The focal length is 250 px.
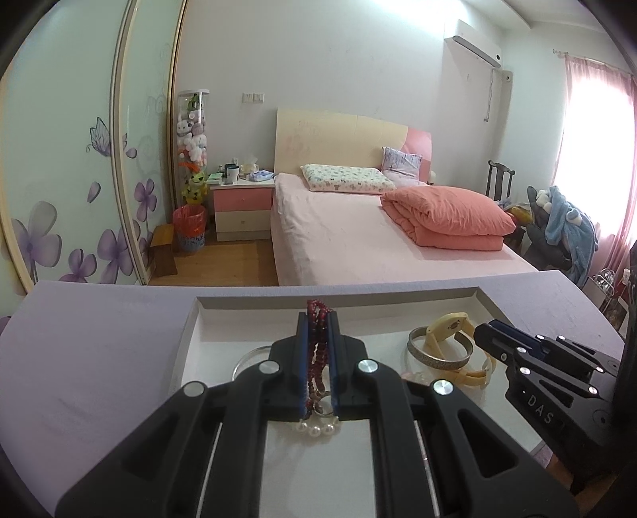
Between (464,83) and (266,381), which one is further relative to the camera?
(464,83)

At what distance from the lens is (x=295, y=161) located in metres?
1.87

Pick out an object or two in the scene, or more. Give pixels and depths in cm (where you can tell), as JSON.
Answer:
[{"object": "cream watch", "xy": [452, 325], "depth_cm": 20.3}, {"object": "silver bangle", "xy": [440, 352]}, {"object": "long beaded strand", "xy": [317, 351]}]

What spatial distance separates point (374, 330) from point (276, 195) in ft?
4.90

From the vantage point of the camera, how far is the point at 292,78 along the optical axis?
61.53 inches

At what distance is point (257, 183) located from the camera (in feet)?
5.44

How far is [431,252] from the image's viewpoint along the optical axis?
107.4cm

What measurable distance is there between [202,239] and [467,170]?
9.327 ft

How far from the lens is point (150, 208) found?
4.447 ft

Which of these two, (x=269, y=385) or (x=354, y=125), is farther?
(x=354, y=125)

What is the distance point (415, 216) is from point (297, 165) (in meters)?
1.13

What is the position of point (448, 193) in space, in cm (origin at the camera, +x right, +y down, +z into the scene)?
(70.3, -35.9, 115.2)

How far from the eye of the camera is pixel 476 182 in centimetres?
244.3

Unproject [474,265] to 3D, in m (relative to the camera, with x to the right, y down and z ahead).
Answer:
(0.765, 0.025, 1.019)

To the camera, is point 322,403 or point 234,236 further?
point 234,236

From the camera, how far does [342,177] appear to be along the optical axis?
1649 mm

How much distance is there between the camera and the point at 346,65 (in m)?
1.57

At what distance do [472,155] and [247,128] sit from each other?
2.45 m
